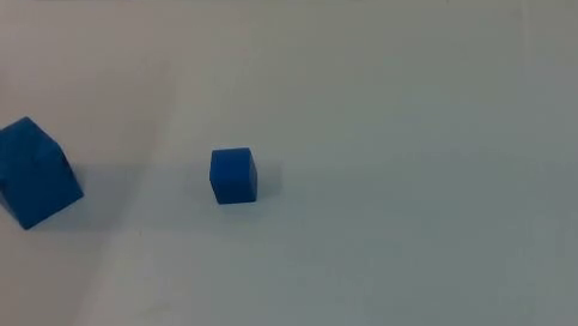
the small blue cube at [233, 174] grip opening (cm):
3.4
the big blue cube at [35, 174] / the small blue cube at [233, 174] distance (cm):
13.6
